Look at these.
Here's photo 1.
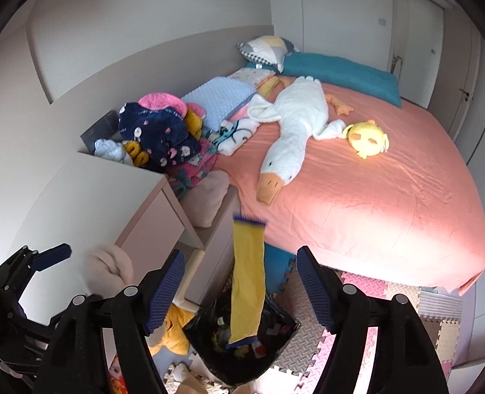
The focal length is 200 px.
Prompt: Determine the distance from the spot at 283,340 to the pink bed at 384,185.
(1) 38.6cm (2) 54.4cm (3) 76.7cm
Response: 3

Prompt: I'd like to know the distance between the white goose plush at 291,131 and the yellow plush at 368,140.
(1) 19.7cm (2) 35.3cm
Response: 2

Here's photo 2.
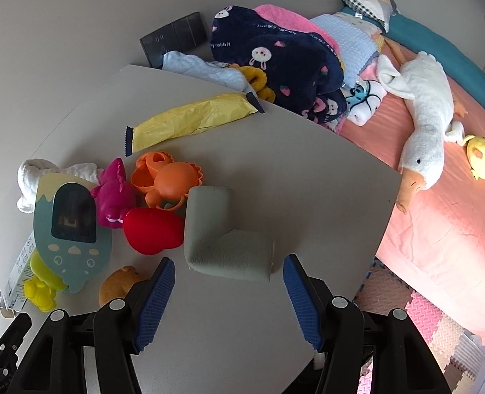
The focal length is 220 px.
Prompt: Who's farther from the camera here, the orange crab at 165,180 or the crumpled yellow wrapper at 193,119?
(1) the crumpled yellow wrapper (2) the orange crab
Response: 1

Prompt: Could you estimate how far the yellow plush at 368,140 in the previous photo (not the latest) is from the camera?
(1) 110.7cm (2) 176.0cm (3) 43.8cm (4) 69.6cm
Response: 4

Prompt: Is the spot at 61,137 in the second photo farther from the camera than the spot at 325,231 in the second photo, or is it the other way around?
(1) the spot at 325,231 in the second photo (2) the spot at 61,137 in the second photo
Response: 2

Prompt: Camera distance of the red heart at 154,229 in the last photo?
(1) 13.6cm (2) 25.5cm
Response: 1

